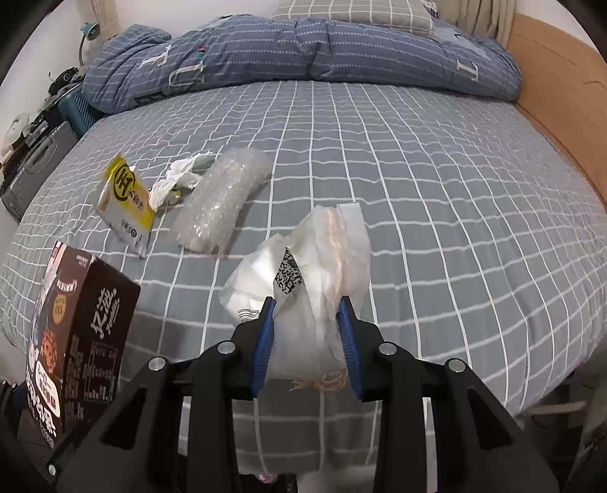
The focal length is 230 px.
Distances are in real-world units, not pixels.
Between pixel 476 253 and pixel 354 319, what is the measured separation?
222 millimetres

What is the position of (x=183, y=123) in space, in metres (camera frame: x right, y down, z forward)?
(-0.309, -0.303, 0.452)

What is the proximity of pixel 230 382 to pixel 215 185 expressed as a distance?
0.22 metres

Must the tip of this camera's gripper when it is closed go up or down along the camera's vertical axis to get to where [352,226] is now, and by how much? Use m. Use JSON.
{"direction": "up", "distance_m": 0.049}

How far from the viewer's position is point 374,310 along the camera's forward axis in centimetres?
19.2

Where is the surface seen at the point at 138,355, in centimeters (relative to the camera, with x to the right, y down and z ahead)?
(-16.5, 10.4, 16.2)

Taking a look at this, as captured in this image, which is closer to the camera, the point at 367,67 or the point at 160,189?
the point at 160,189

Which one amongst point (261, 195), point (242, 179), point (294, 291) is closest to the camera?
point (294, 291)

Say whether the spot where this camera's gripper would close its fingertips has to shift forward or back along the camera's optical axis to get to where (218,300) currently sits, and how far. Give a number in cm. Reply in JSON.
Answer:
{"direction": "forward", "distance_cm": 6.8}

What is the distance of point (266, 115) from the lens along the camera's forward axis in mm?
439

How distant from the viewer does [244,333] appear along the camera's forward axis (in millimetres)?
88

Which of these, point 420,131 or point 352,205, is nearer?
point 352,205

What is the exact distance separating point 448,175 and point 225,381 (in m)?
0.38

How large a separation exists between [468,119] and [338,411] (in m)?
0.74

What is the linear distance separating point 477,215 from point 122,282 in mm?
380

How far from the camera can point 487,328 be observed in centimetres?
17.4

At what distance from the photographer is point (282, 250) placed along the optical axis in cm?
13.5

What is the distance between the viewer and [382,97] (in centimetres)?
52.1

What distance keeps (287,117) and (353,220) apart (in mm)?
382

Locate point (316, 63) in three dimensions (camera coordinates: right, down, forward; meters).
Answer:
(0.021, -0.552, 0.542)

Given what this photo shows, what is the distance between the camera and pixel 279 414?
0.14 m

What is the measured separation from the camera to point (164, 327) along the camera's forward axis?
0.597 ft

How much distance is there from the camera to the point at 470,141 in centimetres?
38.5

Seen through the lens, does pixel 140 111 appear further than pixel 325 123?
Yes

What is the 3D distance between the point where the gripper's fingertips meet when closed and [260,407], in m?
0.09

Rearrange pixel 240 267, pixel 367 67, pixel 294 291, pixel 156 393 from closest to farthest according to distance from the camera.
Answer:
pixel 156 393
pixel 294 291
pixel 240 267
pixel 367 67

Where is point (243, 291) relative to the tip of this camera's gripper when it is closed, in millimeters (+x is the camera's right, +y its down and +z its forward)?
(-40, -10, 3)
